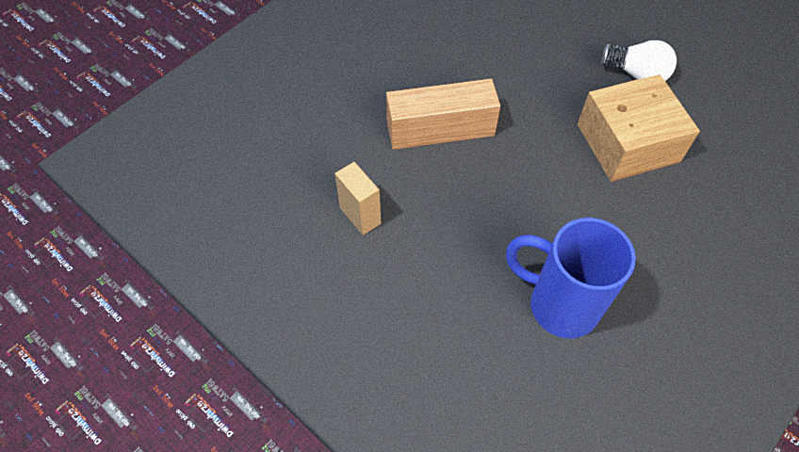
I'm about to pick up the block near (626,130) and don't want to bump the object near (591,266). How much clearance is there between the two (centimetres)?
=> About 12.8 centimetres
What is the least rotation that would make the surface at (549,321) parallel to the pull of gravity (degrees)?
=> About 0 degrees
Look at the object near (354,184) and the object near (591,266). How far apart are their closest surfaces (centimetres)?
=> About 13.5 centimetres
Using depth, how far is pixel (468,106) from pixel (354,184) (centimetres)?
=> About 16.1 centimetres
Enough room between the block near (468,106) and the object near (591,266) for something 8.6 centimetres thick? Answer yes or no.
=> Yes
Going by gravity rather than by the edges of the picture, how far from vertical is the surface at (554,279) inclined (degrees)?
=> About 0 degrees
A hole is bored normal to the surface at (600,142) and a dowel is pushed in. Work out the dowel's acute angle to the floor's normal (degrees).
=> About 90 degrees
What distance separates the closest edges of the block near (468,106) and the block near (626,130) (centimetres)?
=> About 9.9 centimetres
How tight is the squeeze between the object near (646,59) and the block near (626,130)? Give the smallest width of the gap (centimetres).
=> About 2.0 centimetres
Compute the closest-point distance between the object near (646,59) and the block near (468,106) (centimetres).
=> About 14.7 centimetres
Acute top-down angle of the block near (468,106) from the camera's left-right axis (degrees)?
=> About 9 degrees
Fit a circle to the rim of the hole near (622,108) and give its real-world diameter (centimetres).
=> About 1.1 centimetres
